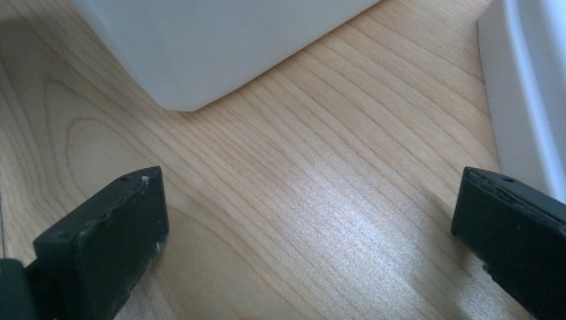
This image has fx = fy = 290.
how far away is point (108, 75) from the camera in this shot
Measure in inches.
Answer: The camera is 5.0 inches from point (108, 75).
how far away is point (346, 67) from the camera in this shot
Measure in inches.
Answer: The camera is 5.0 inches from point (346, 67).
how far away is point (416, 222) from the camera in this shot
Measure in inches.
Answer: The camera is 3.9 inches from point (416, 222).
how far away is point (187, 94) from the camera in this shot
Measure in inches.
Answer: The camera is 4.0 inches from point (187, 94).
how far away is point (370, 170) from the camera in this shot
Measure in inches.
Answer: The camera is 4.2 inches from point (370, 170).
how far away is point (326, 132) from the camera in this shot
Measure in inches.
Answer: The camera is 4.5 inches from point (326, 132).
